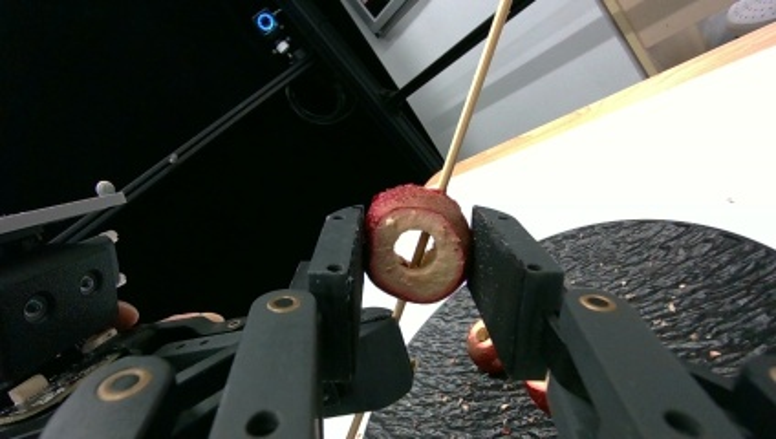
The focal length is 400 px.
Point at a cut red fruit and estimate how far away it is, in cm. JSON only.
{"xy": [410, 207], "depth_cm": 10.2}
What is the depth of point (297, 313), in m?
0.067
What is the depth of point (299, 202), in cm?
149.6
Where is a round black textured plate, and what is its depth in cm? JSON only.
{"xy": [690, 271], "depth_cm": 16.8}
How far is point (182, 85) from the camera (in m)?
1.289
